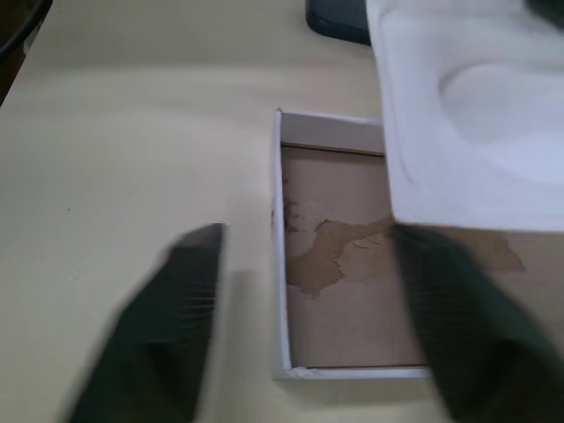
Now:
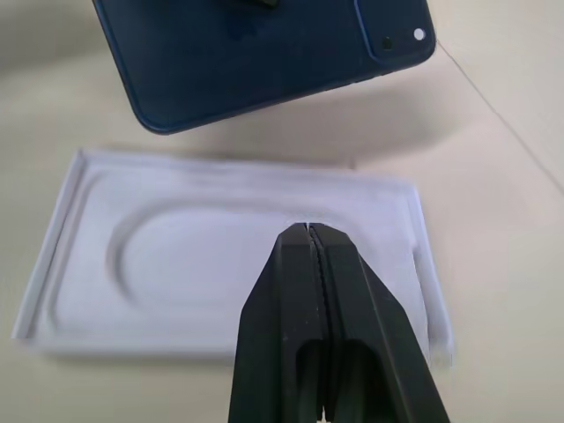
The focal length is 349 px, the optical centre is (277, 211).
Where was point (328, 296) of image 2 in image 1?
on the gripper
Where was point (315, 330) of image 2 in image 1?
on the gripper
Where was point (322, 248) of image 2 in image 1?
on the gripper
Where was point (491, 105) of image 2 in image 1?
out of view
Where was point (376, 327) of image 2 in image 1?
on the gripper
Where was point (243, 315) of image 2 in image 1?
on the gripper
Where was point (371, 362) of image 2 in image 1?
on the gripper
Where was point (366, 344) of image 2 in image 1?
on the gripper
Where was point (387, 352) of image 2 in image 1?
on the gripper
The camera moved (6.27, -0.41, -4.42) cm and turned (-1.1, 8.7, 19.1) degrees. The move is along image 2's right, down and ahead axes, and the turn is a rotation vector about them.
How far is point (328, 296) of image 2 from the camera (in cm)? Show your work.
Same point in image 1: it moves with the camera, so can't triangulate
Depth by eye ≈ 6.5 cm
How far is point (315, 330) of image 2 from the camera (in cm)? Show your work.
Same point in image 1: it moves with the camera, so can't triangulate
Depth by eye ≈ 5.8 cm
